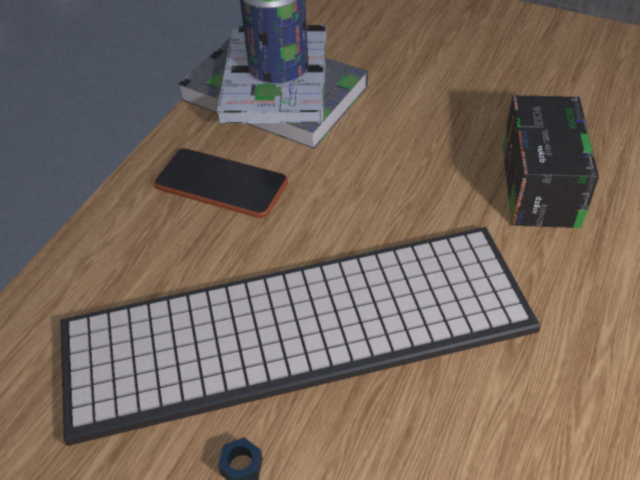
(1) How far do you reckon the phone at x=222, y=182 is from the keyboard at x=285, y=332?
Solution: Going straight from the phone at x=222, y=182 to the keyboard at x=285, y=332 covers 224 millimetres.
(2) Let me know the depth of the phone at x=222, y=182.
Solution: Relative to the camera, the phone at x=222, y=182 sits at a depth of 835 millimetres.
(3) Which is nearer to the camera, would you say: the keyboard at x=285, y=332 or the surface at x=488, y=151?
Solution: Of the keyboard at x=285, y=332 and the surface at x=488, y=151, nearest the camera position is the keyboard at x=285, y=332.
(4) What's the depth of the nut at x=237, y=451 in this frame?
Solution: The nut at x=237, y=451 is at a depth of 621 millimetres.
